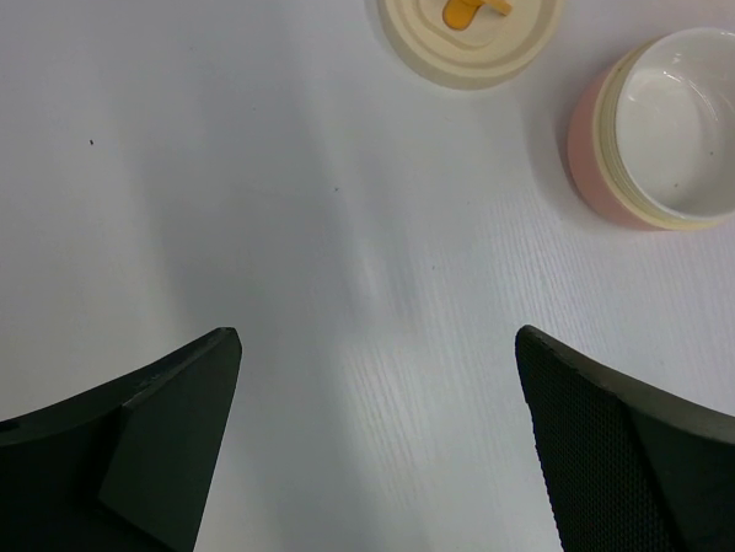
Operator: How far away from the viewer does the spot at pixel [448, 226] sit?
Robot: approximately 30.9 centimeters
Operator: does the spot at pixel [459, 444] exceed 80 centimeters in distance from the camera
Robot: no
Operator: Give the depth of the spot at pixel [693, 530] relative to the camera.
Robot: approximately 6.5 centimeters
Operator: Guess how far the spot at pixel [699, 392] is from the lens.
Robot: approximately 32.8 centimeters
